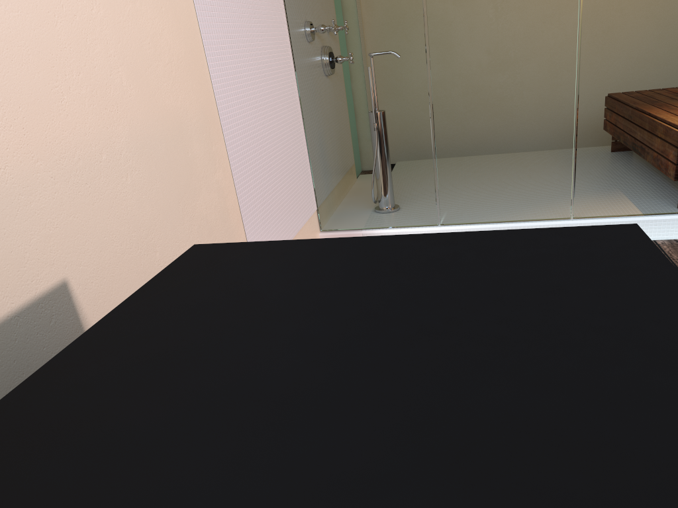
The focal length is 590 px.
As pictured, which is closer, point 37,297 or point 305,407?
point 305,407

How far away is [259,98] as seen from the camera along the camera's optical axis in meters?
2.48

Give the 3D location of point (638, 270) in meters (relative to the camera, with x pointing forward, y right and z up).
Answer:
(0.80, 0.41, 0.01)

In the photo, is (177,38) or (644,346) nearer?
(644,346)

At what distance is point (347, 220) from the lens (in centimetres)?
329

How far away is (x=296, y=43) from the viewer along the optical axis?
2.94m

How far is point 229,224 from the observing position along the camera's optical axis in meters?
2.11

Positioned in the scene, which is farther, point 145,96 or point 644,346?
point 145,96

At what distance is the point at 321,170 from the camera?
319 centimetres

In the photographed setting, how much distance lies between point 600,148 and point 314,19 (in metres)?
1.54

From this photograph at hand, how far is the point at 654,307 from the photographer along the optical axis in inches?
27.5

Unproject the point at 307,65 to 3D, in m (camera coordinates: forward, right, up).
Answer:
(2.97, -0.16, 1.08)

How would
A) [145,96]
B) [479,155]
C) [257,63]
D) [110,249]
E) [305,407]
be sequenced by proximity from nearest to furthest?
[305,407]
[110,249]
[145,96]
[257,63]
[479,155]

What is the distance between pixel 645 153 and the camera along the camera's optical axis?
2839 millimetres

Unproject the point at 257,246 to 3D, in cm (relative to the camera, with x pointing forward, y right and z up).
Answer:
(109, -15, 6)

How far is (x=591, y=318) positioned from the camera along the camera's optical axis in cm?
69

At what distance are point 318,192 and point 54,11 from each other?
204 cm

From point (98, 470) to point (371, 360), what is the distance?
30 cm

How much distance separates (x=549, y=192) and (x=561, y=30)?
77 cm

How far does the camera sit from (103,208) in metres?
1.39

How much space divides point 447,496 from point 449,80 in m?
2.71

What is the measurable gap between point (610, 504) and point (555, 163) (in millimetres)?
2758

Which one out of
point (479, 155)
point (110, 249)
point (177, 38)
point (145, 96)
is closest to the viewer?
point (110, 249)
